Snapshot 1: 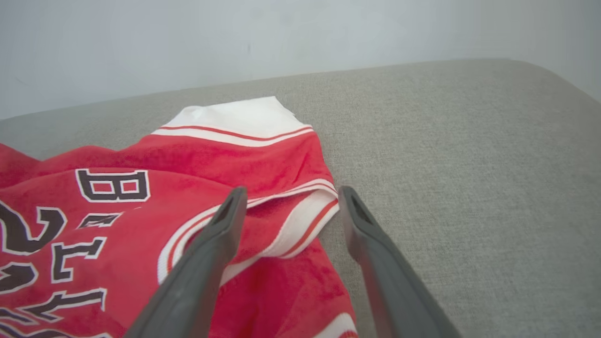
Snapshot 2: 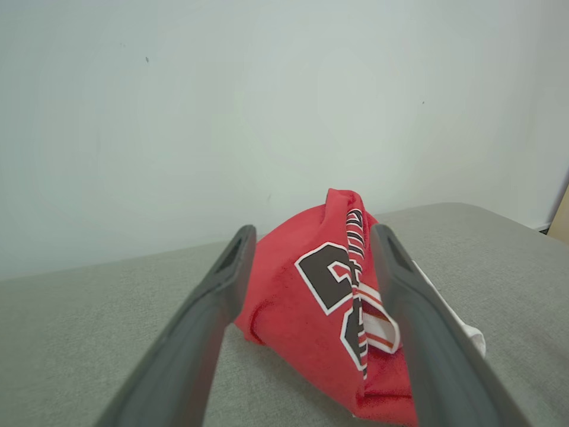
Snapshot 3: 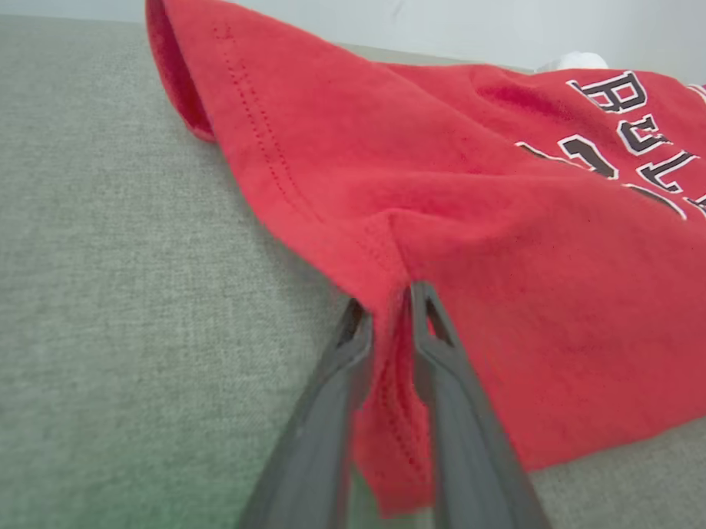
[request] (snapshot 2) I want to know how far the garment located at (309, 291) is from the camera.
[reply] Around 193 millimeters.
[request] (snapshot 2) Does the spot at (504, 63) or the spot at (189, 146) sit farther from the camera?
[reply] The spot at (504, 63), by depth.
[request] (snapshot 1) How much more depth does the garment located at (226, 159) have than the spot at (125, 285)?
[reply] That's about 64 millimeters.
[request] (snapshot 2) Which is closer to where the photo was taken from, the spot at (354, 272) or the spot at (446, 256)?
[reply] The spot at (354, 272) is closest.
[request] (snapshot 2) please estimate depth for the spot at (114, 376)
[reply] Roughly 208 millimeters.
